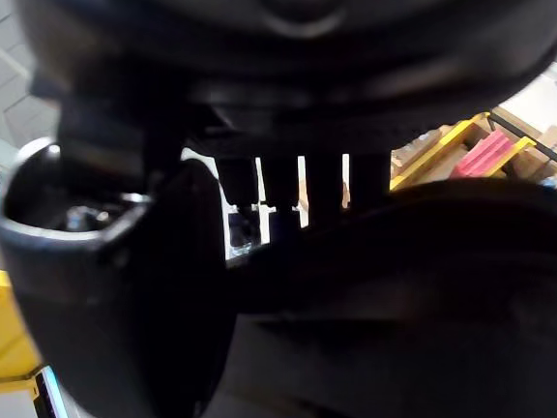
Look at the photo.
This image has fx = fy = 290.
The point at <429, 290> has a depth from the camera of 6.2 cm.
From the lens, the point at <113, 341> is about 4.8 cm away.
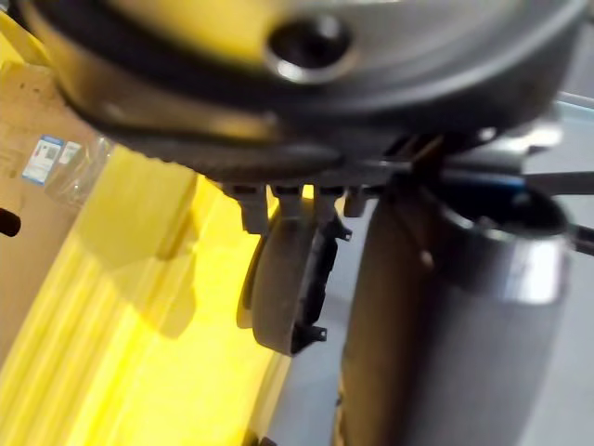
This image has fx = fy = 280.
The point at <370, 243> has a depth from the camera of 7.0 cm.
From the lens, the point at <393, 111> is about 4.4 cm away.
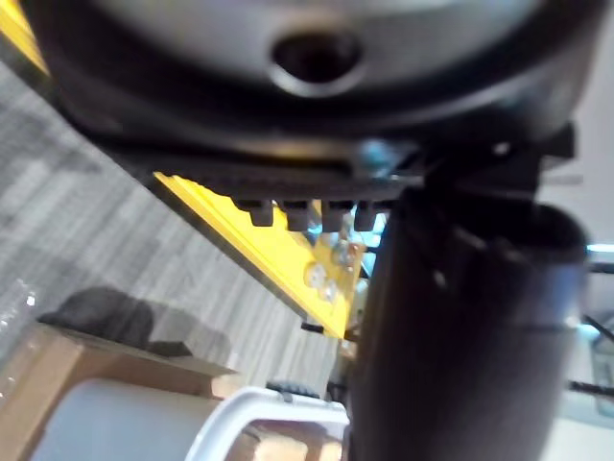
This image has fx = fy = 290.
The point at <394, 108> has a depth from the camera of 4.5 cm.
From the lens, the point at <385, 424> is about 5.9 cm away.
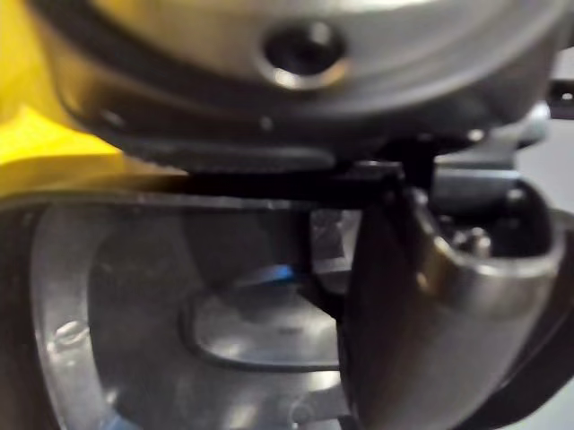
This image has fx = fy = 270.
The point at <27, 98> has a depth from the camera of 7.4 cm.
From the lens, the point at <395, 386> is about 6.3 cm away.
